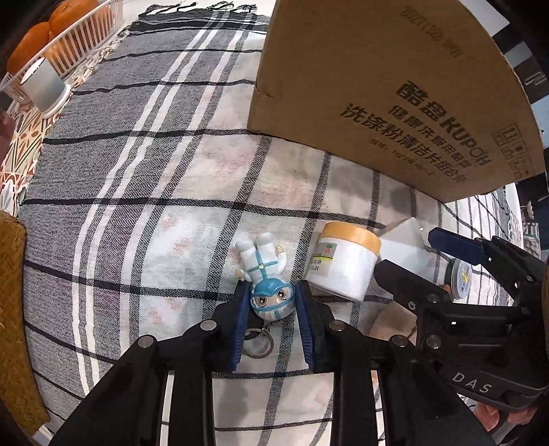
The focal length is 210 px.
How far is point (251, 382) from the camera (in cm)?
12.2
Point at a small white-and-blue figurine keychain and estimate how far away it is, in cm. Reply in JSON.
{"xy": [273, 301], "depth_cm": 11.1}
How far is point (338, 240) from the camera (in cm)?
11.6
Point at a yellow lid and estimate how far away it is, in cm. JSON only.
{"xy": [336, 230], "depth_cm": 12.1}
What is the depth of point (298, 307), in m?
0.108
